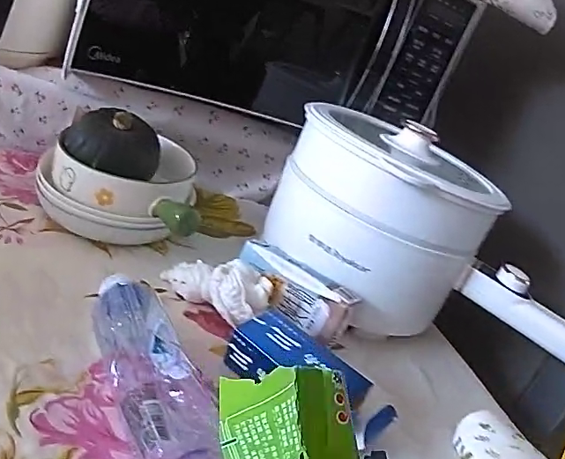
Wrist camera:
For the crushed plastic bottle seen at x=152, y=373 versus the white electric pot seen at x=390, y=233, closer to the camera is the crushed plastic bottle.
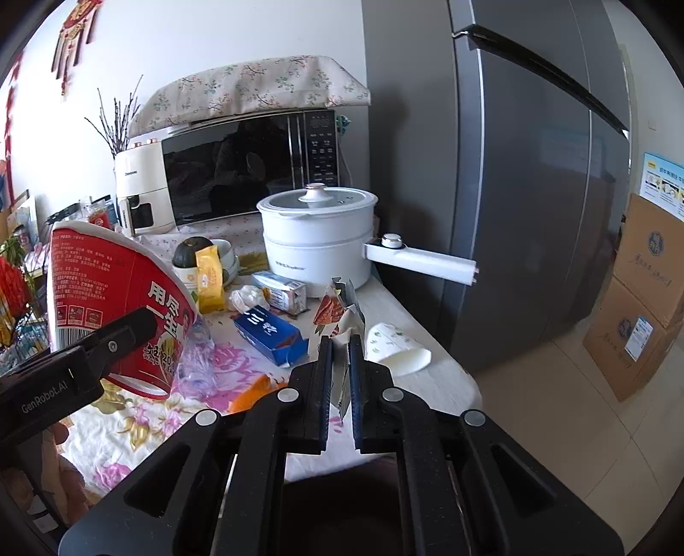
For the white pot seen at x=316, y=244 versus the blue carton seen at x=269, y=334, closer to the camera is the blue carton.
